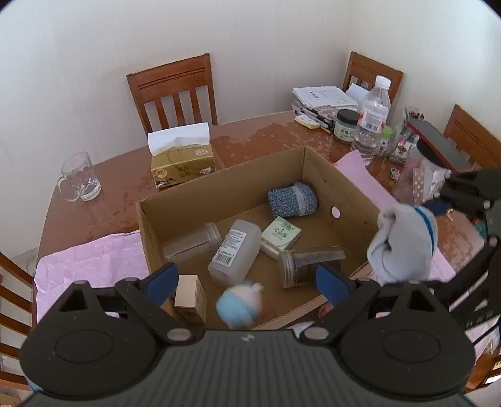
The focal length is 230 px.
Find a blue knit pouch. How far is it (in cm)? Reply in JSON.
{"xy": [293, 199], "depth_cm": 38.4}
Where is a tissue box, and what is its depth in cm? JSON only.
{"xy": [183, 163], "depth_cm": 44.1}
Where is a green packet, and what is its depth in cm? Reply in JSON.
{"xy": [281, 236], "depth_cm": 35.6}
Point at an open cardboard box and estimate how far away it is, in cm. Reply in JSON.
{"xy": [225, 178], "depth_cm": 34.4}
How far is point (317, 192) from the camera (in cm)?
39.8
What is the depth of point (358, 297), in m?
0.08
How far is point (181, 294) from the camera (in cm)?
23.9
